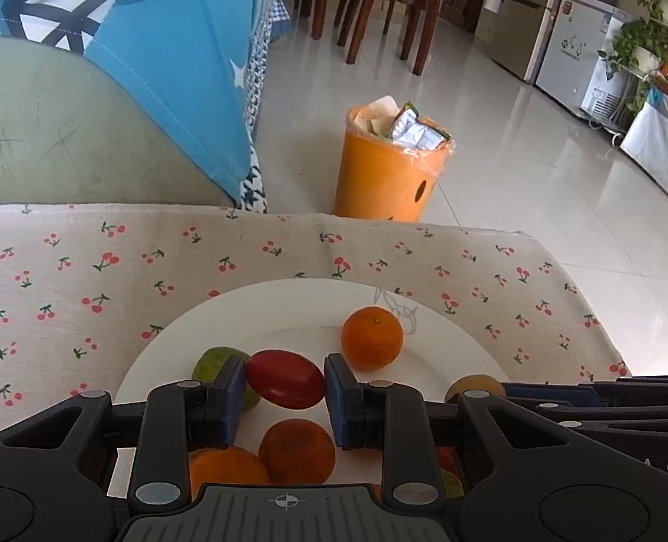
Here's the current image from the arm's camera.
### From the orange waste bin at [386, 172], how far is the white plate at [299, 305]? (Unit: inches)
19.9in.

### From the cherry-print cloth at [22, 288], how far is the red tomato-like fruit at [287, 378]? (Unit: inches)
7.6in.

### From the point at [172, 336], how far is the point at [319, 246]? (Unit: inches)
5.1in.

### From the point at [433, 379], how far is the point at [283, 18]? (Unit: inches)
70.6in.

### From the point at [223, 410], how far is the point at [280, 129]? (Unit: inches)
47.8in.

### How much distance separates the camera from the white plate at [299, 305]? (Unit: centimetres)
24.8cm.

